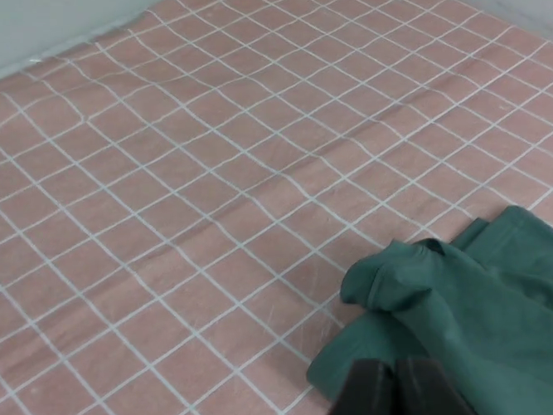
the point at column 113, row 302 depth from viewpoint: 61.4 centimetres
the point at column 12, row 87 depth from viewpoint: 85.9 centimetres
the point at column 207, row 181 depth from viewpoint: 71.3 centimetres
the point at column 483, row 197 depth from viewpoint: 65.9 centimetres
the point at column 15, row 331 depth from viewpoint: 60.3 centimetres
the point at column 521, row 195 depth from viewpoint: 65.5 centimetres
